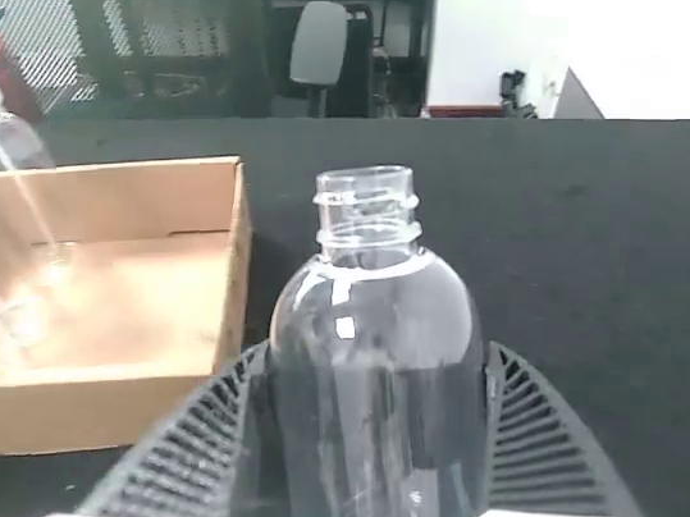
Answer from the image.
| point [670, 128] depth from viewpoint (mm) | 393 |
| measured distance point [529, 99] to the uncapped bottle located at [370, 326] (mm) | 1625 |
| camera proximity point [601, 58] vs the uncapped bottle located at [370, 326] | uncapped bottle located at [370, 326] |
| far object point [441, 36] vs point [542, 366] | point [441, 36] |
